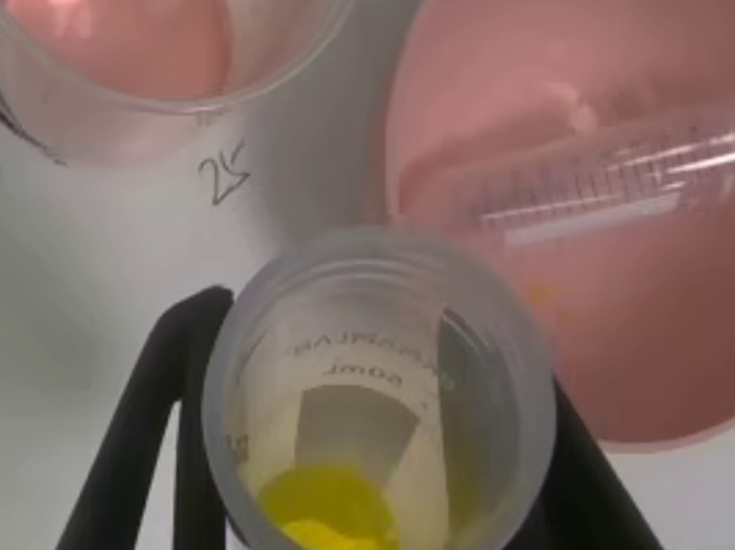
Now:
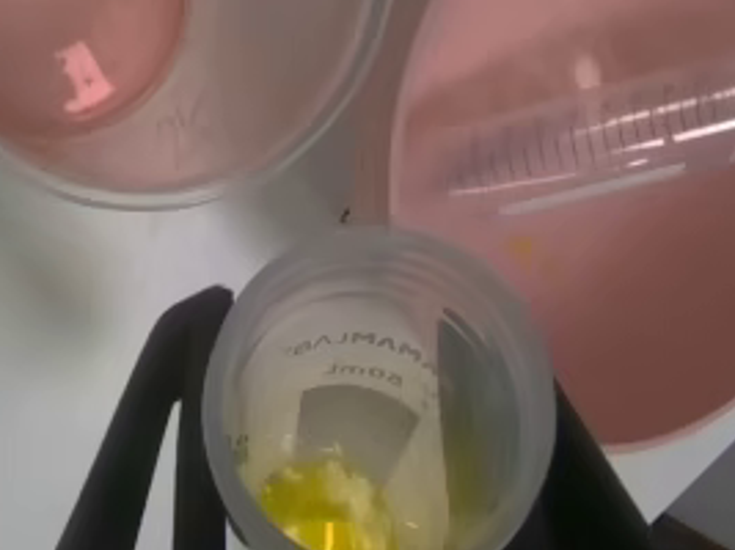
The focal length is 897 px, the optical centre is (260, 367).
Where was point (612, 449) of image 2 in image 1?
[613, 447]
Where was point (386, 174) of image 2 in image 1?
[385, 156]
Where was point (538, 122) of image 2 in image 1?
[543, 167]
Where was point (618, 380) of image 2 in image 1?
[629, 394]
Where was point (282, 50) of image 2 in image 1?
[310, 102]
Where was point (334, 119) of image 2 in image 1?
[357, 164]
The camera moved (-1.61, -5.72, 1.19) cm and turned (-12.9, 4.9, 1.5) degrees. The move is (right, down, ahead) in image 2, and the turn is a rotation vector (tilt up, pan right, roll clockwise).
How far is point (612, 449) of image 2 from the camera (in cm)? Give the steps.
In image 1: (613, 447)
Lens distortion: small
With the camera's turn undone = (613, 447) rotated by (12.9, -4.9, -1.5) degrees = (528, 236)
Shift in y = 236 - 449 = -213 px
Pixels from centre = 236 - 367 = -131 px
Depth = (focal length · move down - pixels from centre · move ahead) / shift = (897 · (-5.72) - (-131) · 1.19) / (-213) = (-5130.84 - (-155.89)) / (-213) = -4974.95 / (-213) = 23.4 cm
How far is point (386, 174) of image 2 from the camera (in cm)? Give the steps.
In image 1: (385, 156)
Lens distortion: small
With the camera's turn undone = (385, 156) rotated by (12.9, -4.9, -1.5) degrees = (306, -73)
Shift in y = -73 - 174 = -247 px
Pixels from centre = -73 - 367 = -440 px
Depth = (focal length · move down - pixels from centre · move ahead) / shift = (897 · (-5.72) - (-440) · 1.19) / (-247) = (-5130.84 - (-523.6)) / (-247) = -4607.24 / (-247) = 18.7 cm
